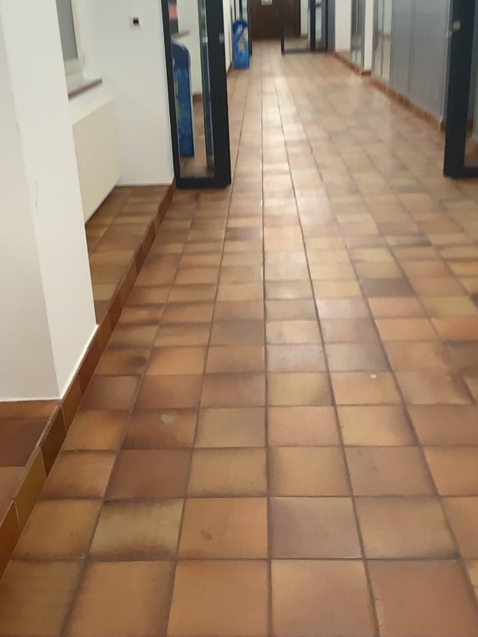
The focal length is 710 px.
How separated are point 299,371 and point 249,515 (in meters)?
0.85

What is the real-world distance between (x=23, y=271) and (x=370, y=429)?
1.26 metres

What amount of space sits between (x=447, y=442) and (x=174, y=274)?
190cm

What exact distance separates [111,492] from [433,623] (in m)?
0.98

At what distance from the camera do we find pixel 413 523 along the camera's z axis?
2.00 meters

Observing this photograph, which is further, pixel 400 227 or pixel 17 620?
pixel 400 227

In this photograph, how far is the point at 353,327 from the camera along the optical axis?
3119 mm

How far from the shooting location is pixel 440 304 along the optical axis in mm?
3299

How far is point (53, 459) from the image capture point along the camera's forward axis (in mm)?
2347

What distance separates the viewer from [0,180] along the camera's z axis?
2.18m

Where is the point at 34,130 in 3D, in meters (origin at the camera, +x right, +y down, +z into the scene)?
(-0.65, -0.60, 2.21)

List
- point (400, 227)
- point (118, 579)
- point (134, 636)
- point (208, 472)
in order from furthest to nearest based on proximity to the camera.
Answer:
1. point (400, 227)
2. point (208, 472)
3. point (118, 579)
4. point (134, 636)

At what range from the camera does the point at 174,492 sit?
2172 mm

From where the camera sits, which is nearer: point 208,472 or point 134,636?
point 134,636

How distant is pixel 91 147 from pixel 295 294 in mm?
1758

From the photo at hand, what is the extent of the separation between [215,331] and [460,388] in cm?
108

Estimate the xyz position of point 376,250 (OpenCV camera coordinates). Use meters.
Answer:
(0.77, -0.38, 3.99)

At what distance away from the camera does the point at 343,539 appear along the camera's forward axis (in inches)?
77.0

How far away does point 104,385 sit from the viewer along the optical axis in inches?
109

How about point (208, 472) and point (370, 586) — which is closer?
point (370, 586)

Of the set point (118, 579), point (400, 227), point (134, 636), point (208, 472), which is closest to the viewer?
point (134, 636)

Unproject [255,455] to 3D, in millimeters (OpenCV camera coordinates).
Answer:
(53, 439, 2321)

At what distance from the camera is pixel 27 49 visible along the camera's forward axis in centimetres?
216
